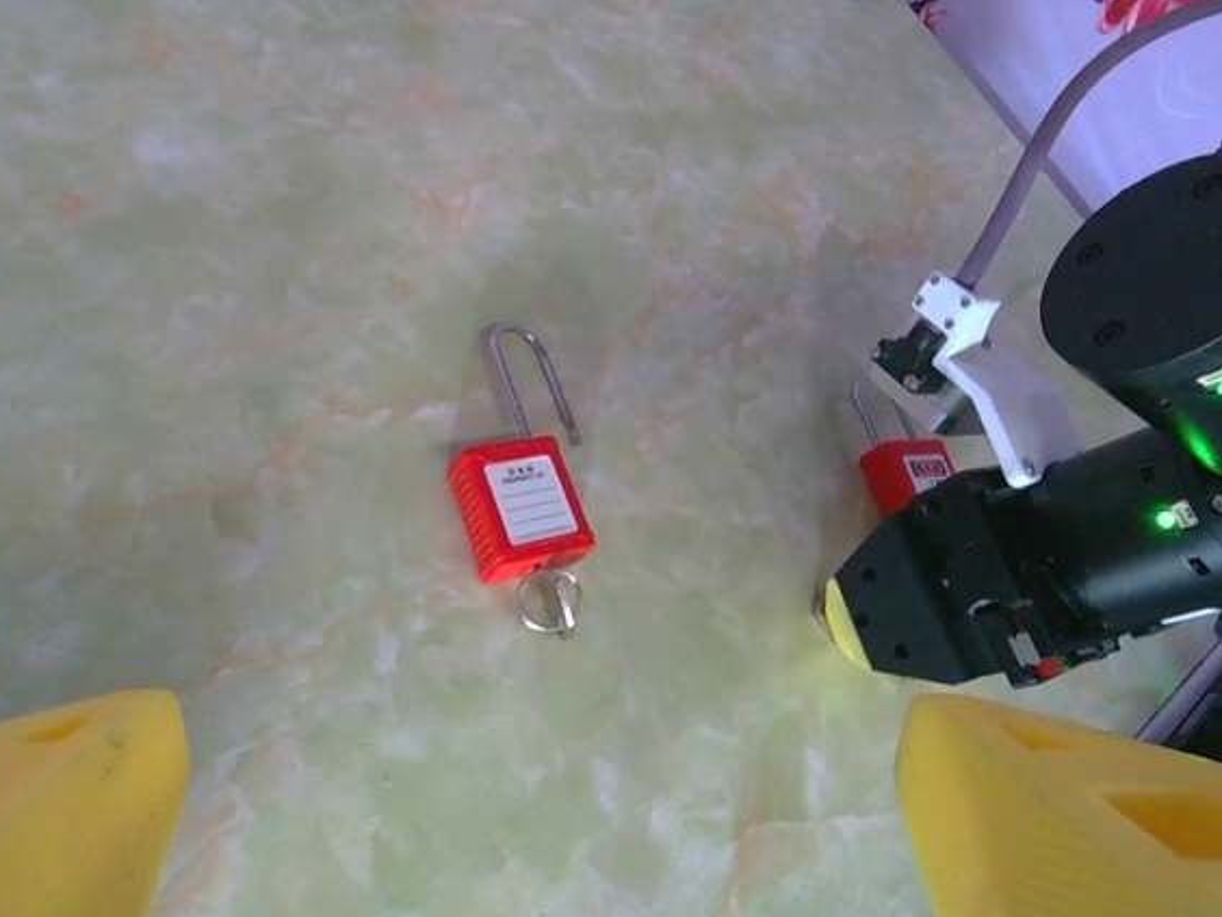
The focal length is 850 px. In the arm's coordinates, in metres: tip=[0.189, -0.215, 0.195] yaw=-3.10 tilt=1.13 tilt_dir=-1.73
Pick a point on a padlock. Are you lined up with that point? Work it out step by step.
Padlock: pixel (527, 530)
Going straight down, the gripper lands at: (279, 848)
Gap right in the picture ≈ 0.062 m
Gap up in the picture ≈ 0.100 m
Picture right, in the arm's axes = (cos(yaw), sin(yaw)) = (cos(-3.10), sin(-3.10)) = (-0.999, -0.042)
Picture up, in the arm's axes = (-sin(yaw), cos(yaw)) = (0.042, -0.999)
Move = gap right × picture right + gap up × picture up = 0.062 × (-0.999, -0.042) + 0.100 × (0.042, -0.999) = (-0.058, -0.103) m
Target = tip + move = (0.189, -0.215) + (-0.058, -0.103) = (0.131, -0.318) m
Distance to move = √((-0.058)² + (-0.103)²) = 0.118 m
Lined up (within 0.02 m)? 0.118 ≥ 0.02, so no
